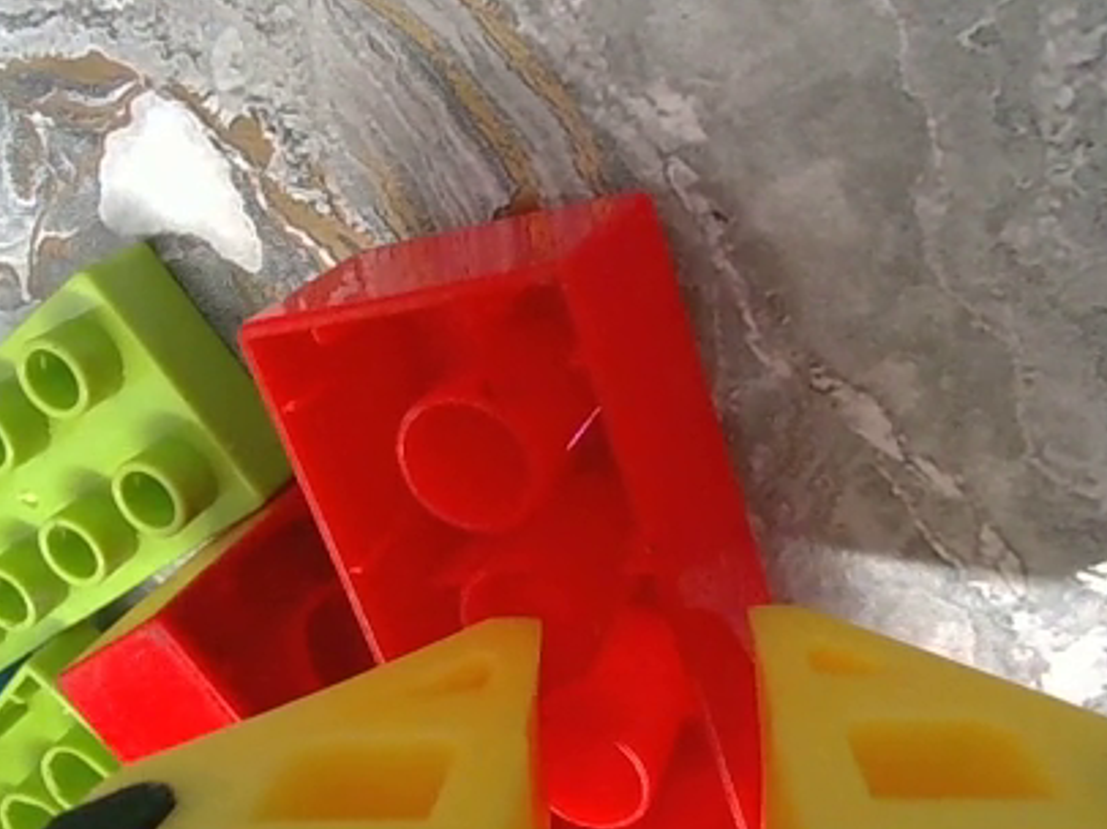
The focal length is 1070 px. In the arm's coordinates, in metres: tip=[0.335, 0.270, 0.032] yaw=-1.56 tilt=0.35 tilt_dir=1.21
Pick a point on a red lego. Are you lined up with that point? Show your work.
Red lego: pixel (486, 394)
Where the gripper would land: (651, 663)
Offset right in the picture ≈ -0.012 m
Offset up in the picture ≈ 0.027 m
Picture right, in the arm's axes = (cos(yaw), sin(yaw)) = (cos(-1.56), sin(-1.56)) = (0.011, -1.000)
Picture up, in the arm's axes = (-sin(yaw), cos(yaw)) = (1.000, 0.011)
Move = offset right × picture right + offset up × picture up = -0.012 × (0.011, -1.000) + 0.027 × (1.000, 0.011) = (0.027, 0.012) m
New position = tip + move = (0.335, 0.270) + (0.027, 0.012) = (0.362, 0.282) m
Distance to move = √(0.027² + 0.012²) = 0.030 m
Lined up (within 0.02 m)? 0.030 ≥ 0.02, so no
